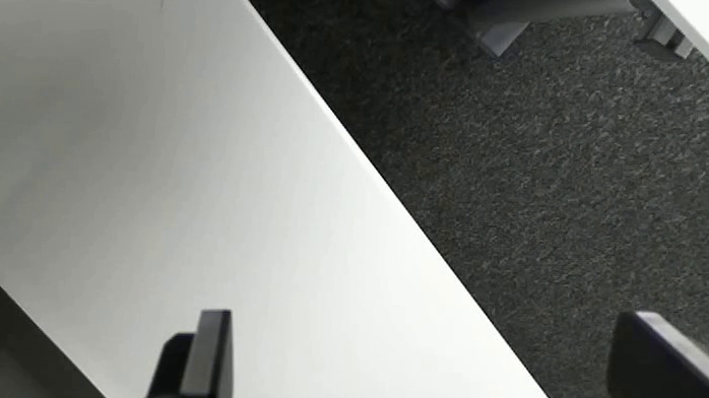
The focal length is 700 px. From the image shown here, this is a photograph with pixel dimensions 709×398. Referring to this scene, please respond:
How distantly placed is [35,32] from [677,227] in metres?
1.483

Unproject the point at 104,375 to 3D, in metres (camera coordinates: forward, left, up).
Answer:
(0.523, 0.197, -0.139)

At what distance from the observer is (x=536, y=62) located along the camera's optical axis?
1489 mm

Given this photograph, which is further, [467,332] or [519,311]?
[519,311]

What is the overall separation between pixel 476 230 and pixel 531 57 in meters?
0.375

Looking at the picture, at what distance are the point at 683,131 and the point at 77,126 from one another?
1399 millimetres

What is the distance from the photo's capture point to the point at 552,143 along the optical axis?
5.025 feet

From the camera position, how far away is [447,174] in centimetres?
151.5

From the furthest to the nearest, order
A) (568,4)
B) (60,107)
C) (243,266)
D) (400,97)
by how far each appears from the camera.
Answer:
1. (400,97)
2. (568,4)
3. (243,266)
4. (60,107)

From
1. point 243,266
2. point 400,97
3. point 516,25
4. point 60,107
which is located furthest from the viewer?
point 400,97

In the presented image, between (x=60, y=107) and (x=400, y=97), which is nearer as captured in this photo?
(x=60, y=107)

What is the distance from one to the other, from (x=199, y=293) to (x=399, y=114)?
100.6 cm

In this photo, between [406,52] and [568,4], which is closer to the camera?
[568,4]

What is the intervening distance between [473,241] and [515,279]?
0.447 feet

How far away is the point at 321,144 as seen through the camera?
50.9 centimetres

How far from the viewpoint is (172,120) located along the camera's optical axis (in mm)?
491

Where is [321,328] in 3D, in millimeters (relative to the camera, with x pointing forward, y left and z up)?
(538, 26, -101)

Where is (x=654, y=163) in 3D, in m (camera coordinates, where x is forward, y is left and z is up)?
(1.573, -0.635, 0.071)

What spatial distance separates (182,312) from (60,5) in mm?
236

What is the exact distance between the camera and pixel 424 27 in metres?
1.439

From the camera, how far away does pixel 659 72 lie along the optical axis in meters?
1.529

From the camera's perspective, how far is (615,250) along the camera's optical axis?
160.8 centimetres

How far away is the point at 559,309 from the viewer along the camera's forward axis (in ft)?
5.330
